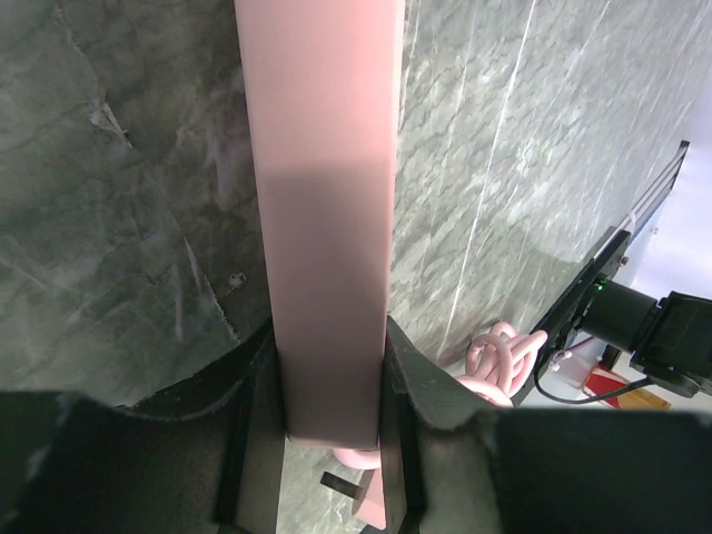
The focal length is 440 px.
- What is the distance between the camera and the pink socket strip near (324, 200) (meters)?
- around 0.09 meters
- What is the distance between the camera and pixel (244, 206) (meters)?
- around 0.12 meters
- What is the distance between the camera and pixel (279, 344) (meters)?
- around 0.11 meters
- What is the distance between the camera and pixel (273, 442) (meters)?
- around 0.10 meters
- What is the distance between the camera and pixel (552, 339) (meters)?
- around 0.44 meters
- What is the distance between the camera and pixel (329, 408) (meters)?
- around 0.12 meters
